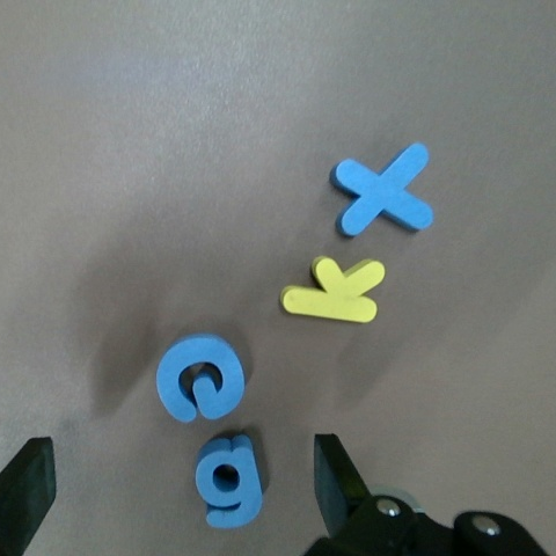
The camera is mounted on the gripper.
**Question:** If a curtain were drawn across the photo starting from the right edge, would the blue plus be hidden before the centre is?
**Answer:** yes

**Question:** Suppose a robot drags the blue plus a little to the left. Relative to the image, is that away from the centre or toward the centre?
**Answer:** toward the centre

